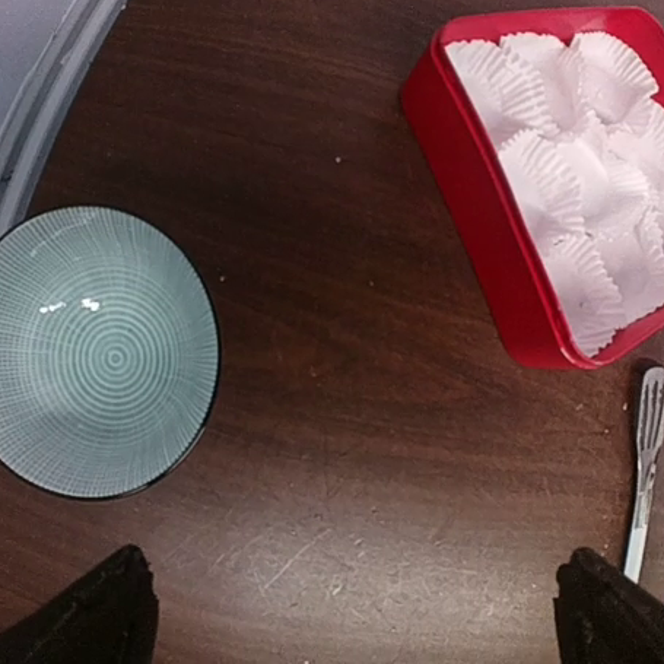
Question: For a robot that picked up the teal bowl at <88, 350>, which way would it carry it to reach the red box at <485, 212>, left or right in the frame?
A. left
B. right
Answer: B

Question: To reach the red box at <485, 212>, which vertical direction in the picture must the teal bowl at <88, 350> travel?
A. up
B. down
Answer: A

